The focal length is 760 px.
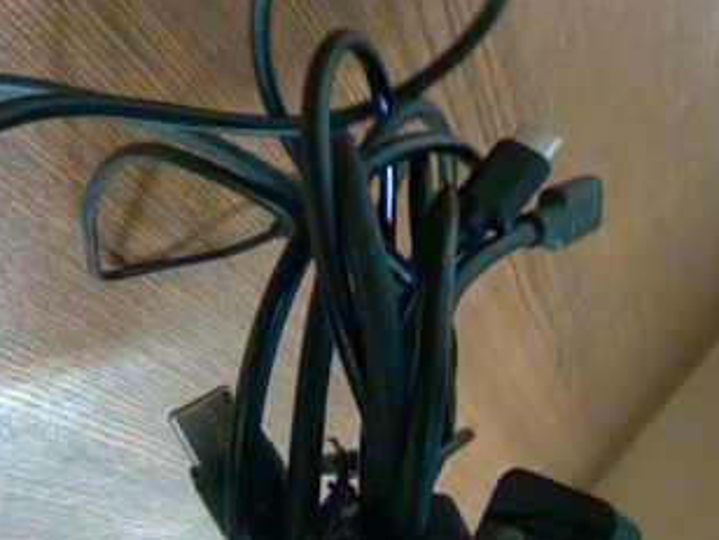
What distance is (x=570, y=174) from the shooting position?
0.399m

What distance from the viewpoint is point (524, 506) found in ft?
0.769

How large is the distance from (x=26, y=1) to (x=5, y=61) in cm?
1.5

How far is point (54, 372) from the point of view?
244 mm

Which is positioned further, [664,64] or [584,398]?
[584,398]

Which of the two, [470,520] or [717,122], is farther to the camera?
[470,520]

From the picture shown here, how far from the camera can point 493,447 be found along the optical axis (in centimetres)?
56.4

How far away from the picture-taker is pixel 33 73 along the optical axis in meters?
0.186

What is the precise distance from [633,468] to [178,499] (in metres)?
0.695

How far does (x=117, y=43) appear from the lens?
0.195 meters

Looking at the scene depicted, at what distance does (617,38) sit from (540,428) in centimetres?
36.1

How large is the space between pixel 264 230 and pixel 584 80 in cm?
17.9

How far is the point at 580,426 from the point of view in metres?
0.693

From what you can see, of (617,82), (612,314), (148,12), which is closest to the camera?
(148,12)

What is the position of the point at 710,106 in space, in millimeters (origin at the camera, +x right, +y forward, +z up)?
(227, 474, 105)

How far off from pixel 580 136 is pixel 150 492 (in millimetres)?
261

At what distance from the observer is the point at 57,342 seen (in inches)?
9.38

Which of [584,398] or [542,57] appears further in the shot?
[584,398]

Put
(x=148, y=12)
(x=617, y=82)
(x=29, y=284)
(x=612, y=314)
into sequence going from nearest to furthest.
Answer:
(x=148, y=12) < (x=29, y=284) < (x=617, y=82) < (x=612, y=314)

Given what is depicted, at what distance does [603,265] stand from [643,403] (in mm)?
377

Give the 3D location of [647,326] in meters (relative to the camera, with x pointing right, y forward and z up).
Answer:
(0.256, 0.657, -0.050)

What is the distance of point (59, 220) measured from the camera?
214mm

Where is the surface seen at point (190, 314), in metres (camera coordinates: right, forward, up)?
(-0.058, 0.268, -0.015)
